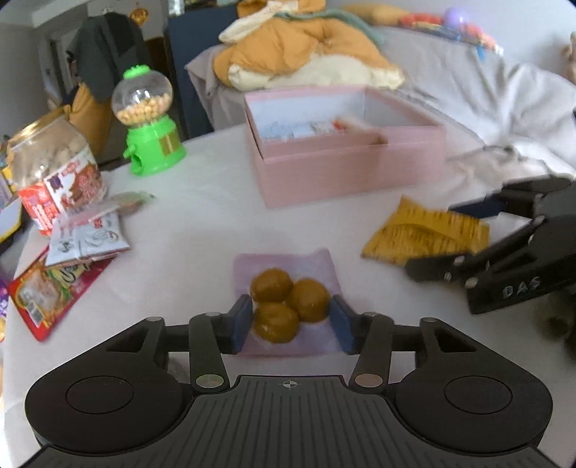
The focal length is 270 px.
pixel of the green gumball dispenser = column 148, row 122
